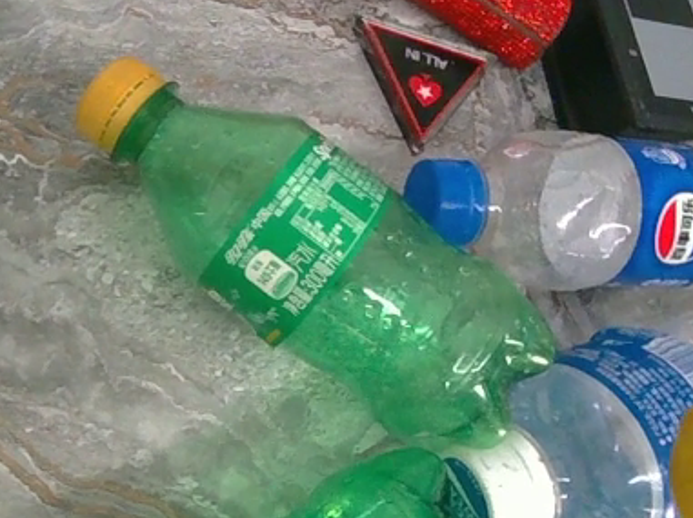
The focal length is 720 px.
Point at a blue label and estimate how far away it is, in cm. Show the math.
Pixel: (684, 188)
Endpoints: (670, 283), (677, 145)
Size in pixels = √((677 − 670)² + (283 − 145)²) = 138 px
Actual size ≈ 5.1 cm
Distance = focal length × actual size ÷ size in pixels = 720 × 5.1 ÷ 138 = 26.6 cm
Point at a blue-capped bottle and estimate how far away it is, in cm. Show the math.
Pixel: (572, 209)
Endpoints: (604, 285), (606, 137)
Size in pixels = √((606 − 604)² + (285 − 137)²) = 148 px
Actual size ≈ 5.2 cm
Distance = focal length × actual size ÷ size in pixels = 720 × 5.2 ÷ 148 = 25.3 cm
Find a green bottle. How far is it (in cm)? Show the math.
Pixel: (284, 228)
Endpoints: (93, 84), (506, 400)
Size in pixels = √((506 − 93)² + (400 − 84)²) = 520 px
Actual size ≈ 15.2 cm
Distance = focal length × actual size ÷ size in pixels = 720 × 15.2 ÷ 520 = 21.0 cm
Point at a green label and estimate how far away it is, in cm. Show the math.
Pixel: (317, 215)
Endpoints: (238, 312), (356, 164)
Size in pixels = √((356 − 238)² + (312 − 164)²) = 189 px
Actual size ≈ 5.5 cm
Distance = focal length × actual size ÷ size in pixels = 720 × 5.5 ÷ 189 = 21.0 cm
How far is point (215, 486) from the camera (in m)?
0.22
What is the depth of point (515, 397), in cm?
22.1
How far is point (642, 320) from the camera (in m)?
0.30
